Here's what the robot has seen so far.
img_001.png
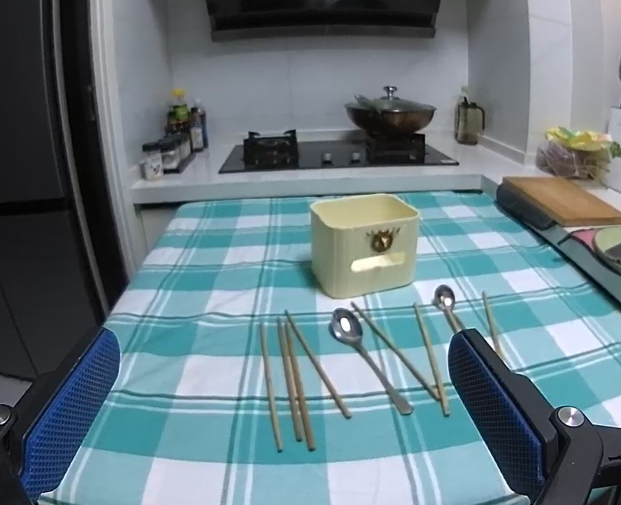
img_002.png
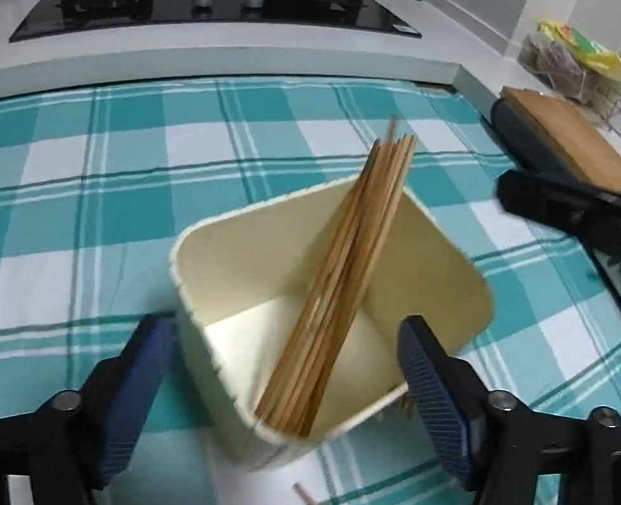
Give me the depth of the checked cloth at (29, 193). 33.2 cm
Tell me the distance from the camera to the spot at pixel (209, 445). 24.6 cm
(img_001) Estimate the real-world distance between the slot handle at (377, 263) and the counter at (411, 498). 37.8 cm
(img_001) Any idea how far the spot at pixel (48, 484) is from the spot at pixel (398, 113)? 125.1 cm
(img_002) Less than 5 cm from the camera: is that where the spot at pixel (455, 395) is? no
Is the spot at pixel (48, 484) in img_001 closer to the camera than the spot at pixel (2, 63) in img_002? yes
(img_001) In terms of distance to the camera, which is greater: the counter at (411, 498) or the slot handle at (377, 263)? the slot handle
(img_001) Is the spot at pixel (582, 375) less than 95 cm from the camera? yes
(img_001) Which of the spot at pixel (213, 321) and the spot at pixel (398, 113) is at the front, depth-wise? the spot at pixel (213, 321)
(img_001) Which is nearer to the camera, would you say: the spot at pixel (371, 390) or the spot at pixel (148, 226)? the spot at pixel (371, 390)
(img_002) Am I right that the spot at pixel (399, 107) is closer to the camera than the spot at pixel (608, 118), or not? yes
